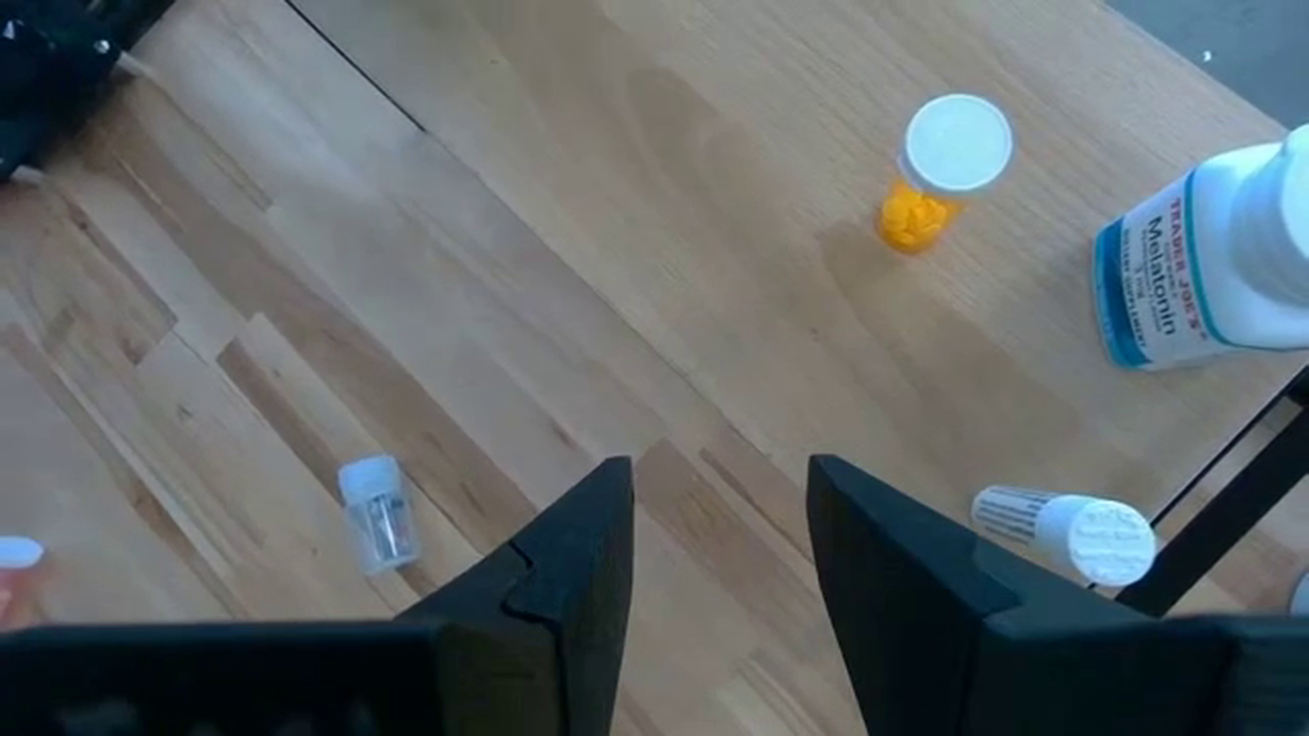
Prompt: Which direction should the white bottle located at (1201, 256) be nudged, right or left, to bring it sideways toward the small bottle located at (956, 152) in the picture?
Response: left

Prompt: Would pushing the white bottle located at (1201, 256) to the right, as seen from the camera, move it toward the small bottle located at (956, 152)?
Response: no

